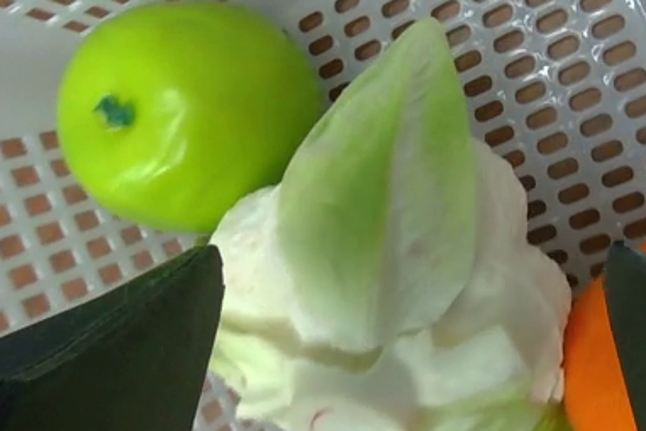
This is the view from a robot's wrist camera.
Prompt: Which object has the smaller distance to the gripper's fingertips, the cabbage or the apple?
Response: cabbage

Prompt: In the picture, do the jaws of the gripper sit to the left or to the right of the orange located at (606, 396)?
Response: left

Prompt: In the image, does the apple appear up or down from the orange located at (606, 396)?
Response: up

